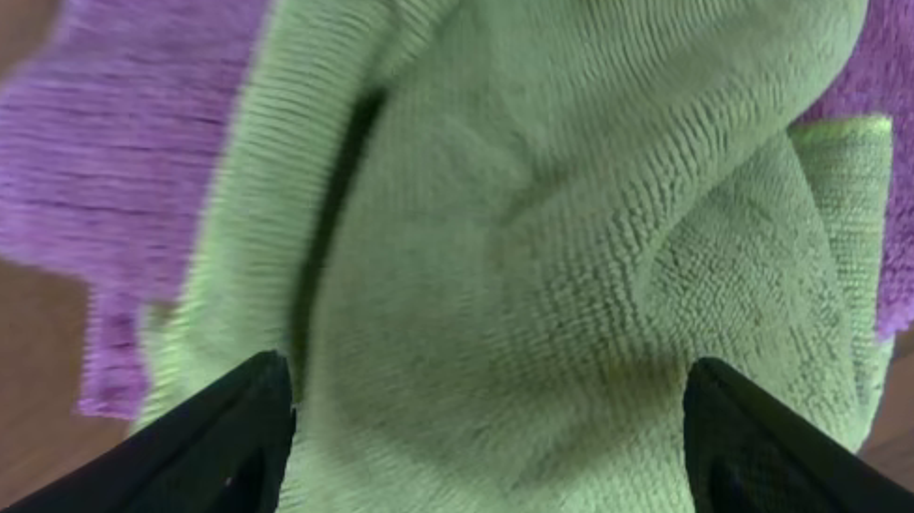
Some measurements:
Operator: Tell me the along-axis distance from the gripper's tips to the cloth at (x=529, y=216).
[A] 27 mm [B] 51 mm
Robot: [A] 27 mm
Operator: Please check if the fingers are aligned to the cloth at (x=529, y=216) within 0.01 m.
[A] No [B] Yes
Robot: [A] No
